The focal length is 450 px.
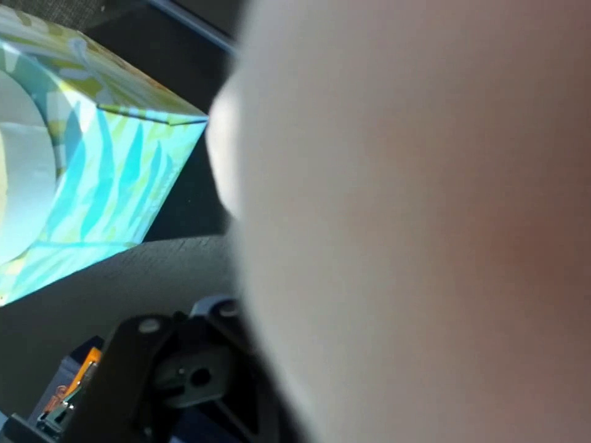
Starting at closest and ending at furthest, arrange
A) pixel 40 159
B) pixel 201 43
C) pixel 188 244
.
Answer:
pixel 40 159 < pixel 201 43 < pixel 188 244

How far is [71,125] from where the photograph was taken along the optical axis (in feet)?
0.639

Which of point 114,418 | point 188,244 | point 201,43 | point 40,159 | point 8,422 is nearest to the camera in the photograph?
point 114,418

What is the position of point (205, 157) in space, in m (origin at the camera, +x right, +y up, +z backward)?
(-0.064, 0.045, -0.321)

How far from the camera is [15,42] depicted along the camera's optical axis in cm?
20.1

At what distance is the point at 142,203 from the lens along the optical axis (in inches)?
11.67

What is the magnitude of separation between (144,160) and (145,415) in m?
0.200

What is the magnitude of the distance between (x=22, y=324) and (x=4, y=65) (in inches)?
10.09

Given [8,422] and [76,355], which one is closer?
[8,422]

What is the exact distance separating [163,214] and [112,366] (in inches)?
9.91

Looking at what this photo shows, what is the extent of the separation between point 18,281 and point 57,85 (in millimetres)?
94

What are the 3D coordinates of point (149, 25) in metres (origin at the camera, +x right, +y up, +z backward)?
(-0.099, 0.133, -0.311)

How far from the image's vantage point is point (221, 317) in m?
0.111

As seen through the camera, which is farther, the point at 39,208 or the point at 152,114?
the point at 152,114

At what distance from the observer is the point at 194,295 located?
34.4cm

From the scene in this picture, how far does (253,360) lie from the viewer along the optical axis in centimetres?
9.7

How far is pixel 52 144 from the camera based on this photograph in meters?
0.197

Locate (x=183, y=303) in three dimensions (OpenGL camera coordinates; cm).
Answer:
(-8.5, -6.3, -34.7)

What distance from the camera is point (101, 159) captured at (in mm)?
217

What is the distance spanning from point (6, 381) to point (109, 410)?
1.270 ft

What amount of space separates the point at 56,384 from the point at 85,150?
0.200 meters

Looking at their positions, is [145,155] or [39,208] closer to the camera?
[39,208]

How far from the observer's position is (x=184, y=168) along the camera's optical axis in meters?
0.326
